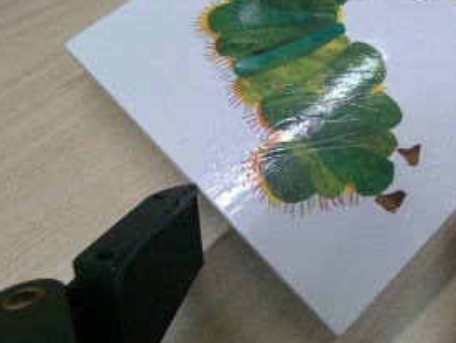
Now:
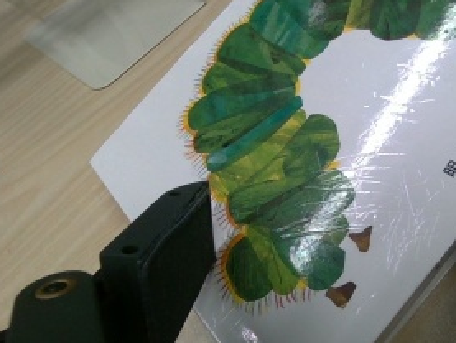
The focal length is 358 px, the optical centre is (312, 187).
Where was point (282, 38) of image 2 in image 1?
out of view
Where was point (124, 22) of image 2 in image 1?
out of view
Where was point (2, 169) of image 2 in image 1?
out of view
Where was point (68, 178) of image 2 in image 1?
out of view
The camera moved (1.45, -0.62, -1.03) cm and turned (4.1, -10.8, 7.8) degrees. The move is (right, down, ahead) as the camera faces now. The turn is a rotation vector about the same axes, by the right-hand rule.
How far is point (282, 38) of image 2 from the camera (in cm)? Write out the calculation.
Match in image 1: out of view, so can't triangulate
Estimated depth ≈ 11.6 cm
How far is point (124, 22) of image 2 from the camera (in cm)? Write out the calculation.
Match in image 1: out of view, so can't triangulate
Estimated depth ≈ 23.1 cm
